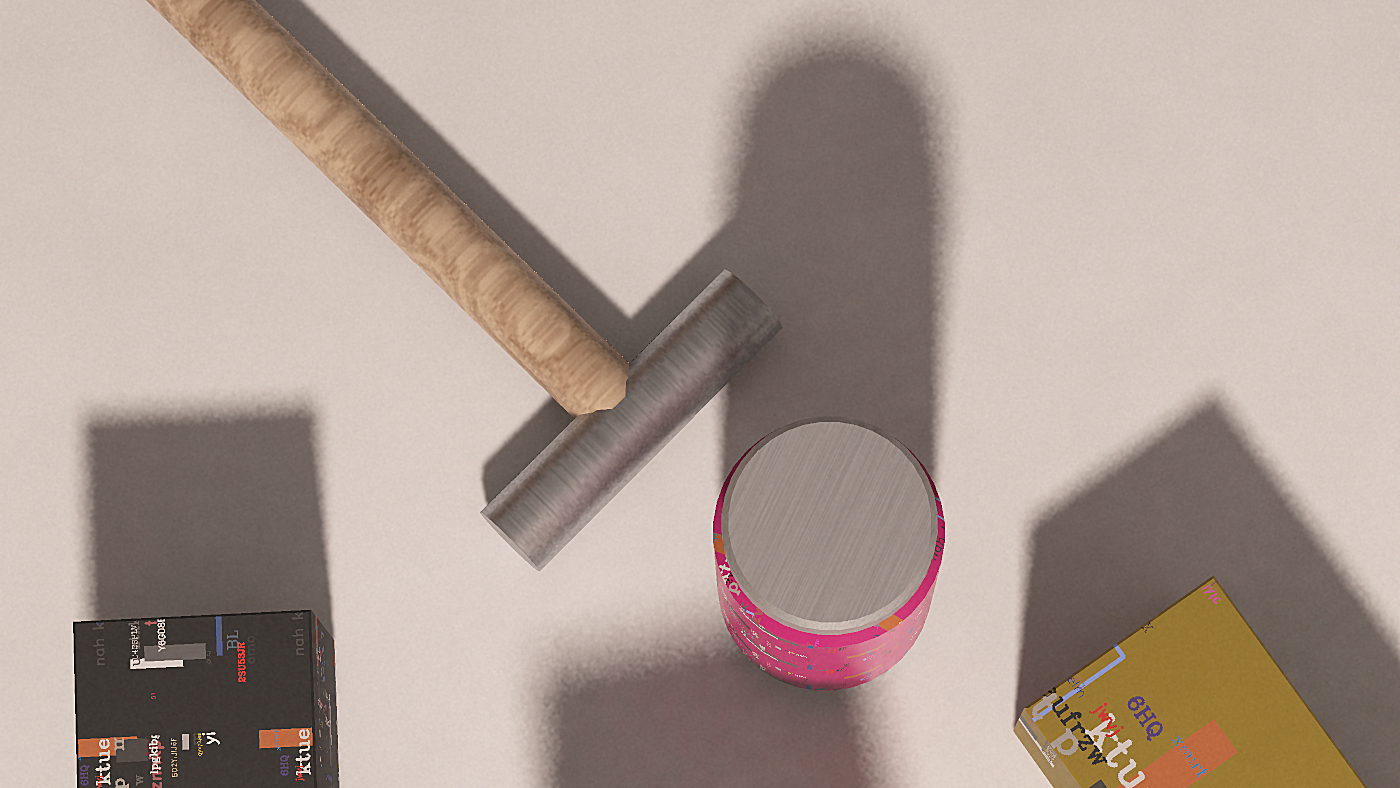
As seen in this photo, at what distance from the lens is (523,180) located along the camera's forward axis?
150.4cm

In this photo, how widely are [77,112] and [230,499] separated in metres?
0.14

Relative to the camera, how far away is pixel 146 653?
1.40 metres

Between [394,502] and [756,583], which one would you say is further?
[394,502]

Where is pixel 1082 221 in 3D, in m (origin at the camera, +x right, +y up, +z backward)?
(0.124, 0.056, -1.498)

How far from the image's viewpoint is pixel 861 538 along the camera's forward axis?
4.393 feet

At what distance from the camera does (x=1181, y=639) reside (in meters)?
1.40

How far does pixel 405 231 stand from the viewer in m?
1.48

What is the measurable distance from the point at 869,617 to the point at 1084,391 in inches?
7.17

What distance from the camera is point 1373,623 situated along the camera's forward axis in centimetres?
147.4

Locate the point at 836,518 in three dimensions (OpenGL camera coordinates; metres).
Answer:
(0.039, -0.036, -1.340)

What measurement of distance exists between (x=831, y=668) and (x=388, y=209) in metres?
0.21

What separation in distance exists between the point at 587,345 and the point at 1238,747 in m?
0.24

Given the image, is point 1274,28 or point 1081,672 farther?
point 1274,28

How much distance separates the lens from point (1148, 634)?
140.5 centimetres

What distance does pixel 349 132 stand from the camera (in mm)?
1481

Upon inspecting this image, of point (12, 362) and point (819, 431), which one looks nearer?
point (819, 431)
